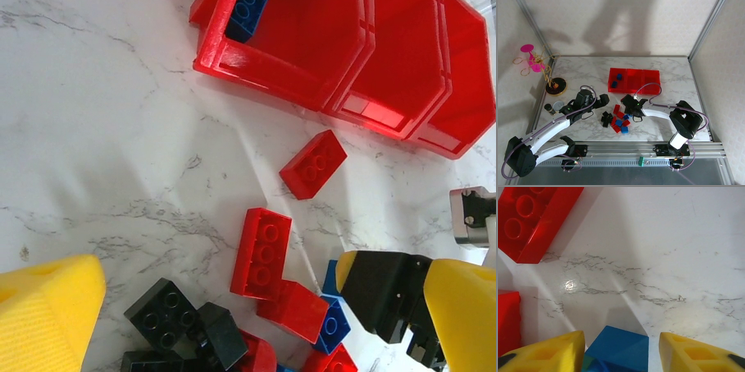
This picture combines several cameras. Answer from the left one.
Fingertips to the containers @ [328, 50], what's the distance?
23.2 centimetres
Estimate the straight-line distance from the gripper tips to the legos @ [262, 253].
14.9 centimetres
